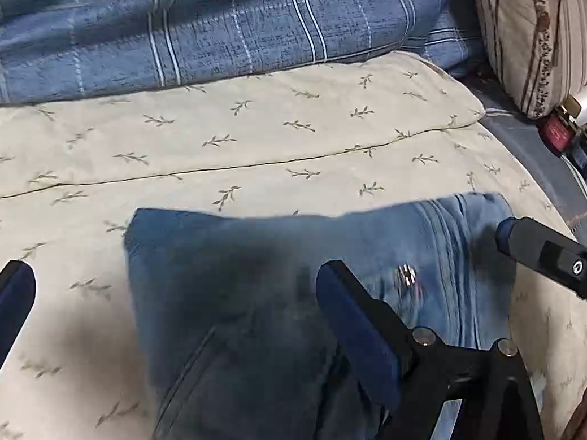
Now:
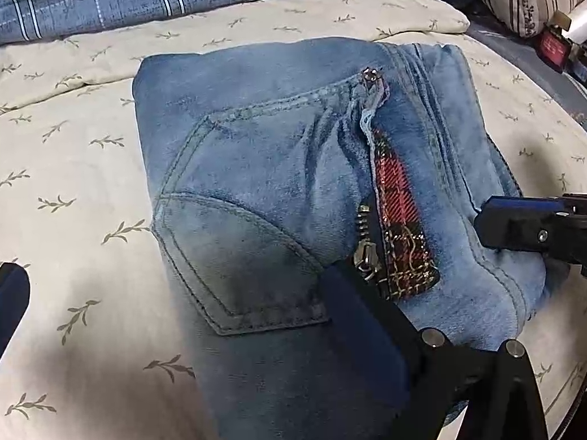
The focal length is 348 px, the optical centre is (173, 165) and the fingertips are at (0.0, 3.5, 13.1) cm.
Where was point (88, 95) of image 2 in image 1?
[66, 204]
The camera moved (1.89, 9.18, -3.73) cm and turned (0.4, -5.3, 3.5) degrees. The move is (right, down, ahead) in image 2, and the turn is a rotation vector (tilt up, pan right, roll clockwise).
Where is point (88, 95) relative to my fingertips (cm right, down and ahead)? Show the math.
Match in image 1: (66, 204)
Lens distortion: small
With the camera's turn undone = (66, 204) rotated by (-0.4, 5.3, -3.5) degrees = (103, 211)
Parallax in y = 211 - 95 = 116 px
Pixels from centre = 211 - 165 = 46 px
Depth = (focal length · move down - pixels from centre · move ahead) / parallax = (348 · 9.18 - 46 · (-3.73)) / 116 = (3194.64 - (-171.58)) / 116 = 3366.22 / 116 = 29.0 cm
Right of the camera ≈ -7.3 cm
Down from the camera ≈ -6.1 cm
From the fingertips = (right, down, depth) - fingertips = (-7.3, -6.1, 29.0) - (0.0, 3.5, 13.1) = (-7.3, -9.6, 15.9) cm
Between the fingers? no
